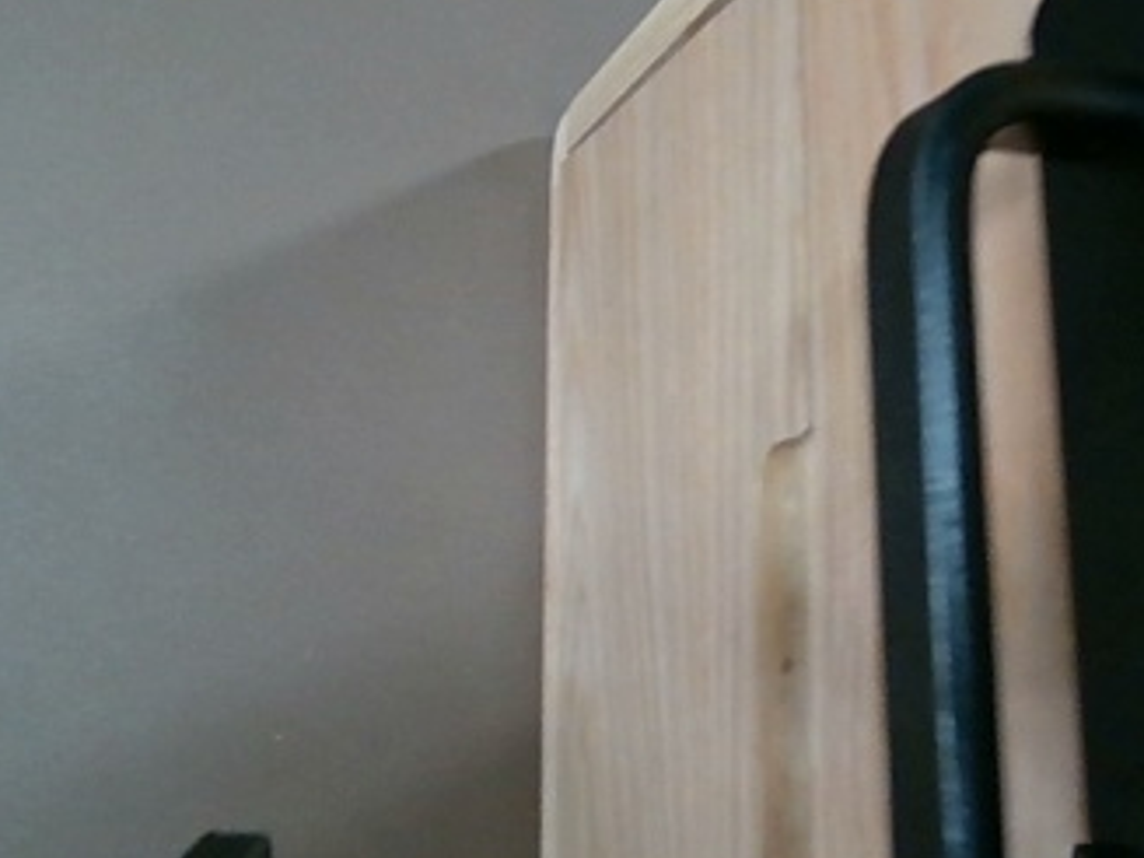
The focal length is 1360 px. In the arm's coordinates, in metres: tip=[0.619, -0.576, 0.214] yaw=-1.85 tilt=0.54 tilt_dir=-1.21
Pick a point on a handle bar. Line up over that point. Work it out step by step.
Handle bar: at (935, 656)
Where the gripper would land: (373, 673)
Error right in the image: about 0.011 m
Error up in the image: about 0.018 m
Image right, in the arm's axes = (cos(yaw), sin(yaw)) = (cos(-1.85), sin(-1.85)) = (-0.276, -0.961)
Image up, in the arm's axes = (-sin(yaw), cos(yaw)) = (0.961, -0.276)
Move = error right * image right + error up * image up = 0.011 * (-0.276, -0.961) + 0.018 * (0.961, -0.276) = (0.014, -0.016) m
Goal = tip + move = (0.619, -0.576) + (0.014, -0.016) = (0.633, -0.592) m
Distance to move = sqrt(0.014^2 + (-0.016)^2) = 0.021 m
Already lined up (within 0.02 m)? 0.021 >= 0.02, so no
